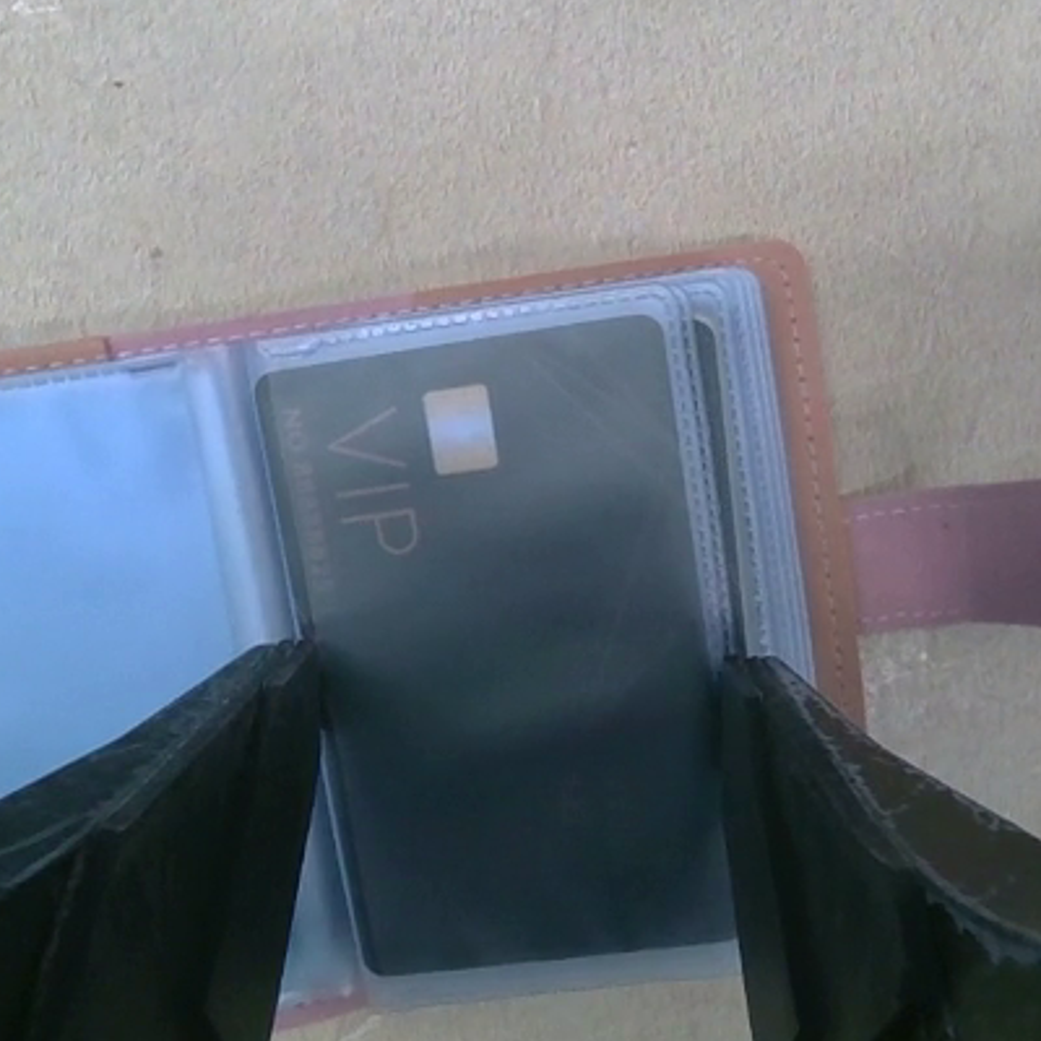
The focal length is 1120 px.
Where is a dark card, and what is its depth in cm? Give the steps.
Position in the image: (474, 456)
Opposite edges: (458, 344), (550, 959)
Size in the image = √((550 − 458)² + (959 − 344)²) = 622 px
Actual size ≈ 8.5 cm
Depth = focal length × actual size / size in the image = 1120 × 8.5 / 622 = 15.3 cm
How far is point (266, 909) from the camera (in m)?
0.12
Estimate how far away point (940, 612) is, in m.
0.18
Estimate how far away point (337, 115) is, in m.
0.16
